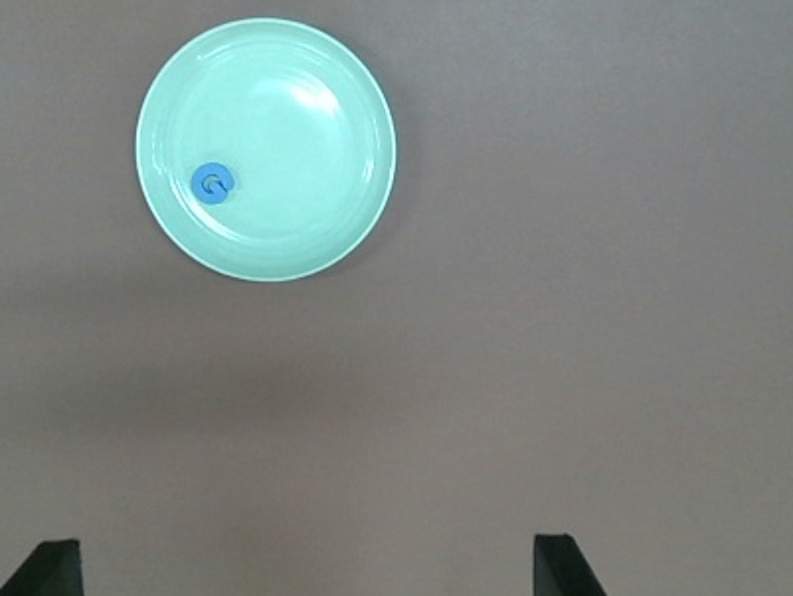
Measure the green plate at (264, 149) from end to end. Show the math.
True span ≈ 19.7 cm
Edge pixels: (265, 18), (265, 280)
Span in pixels = 280 - 18 = 262 px
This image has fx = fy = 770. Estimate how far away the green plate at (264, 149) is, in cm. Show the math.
Distance from the camera = focal length × true span / span in pixels = 770 × 19.7 / 262 = 57.9 cm
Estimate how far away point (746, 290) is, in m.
0.617
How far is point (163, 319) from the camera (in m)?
0.631
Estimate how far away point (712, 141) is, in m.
0.597
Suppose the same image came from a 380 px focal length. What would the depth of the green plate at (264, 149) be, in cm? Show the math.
Distance from the camera = focal length × true span / span in pixels = 380 × 19.7 / 262 = 28.6 cm
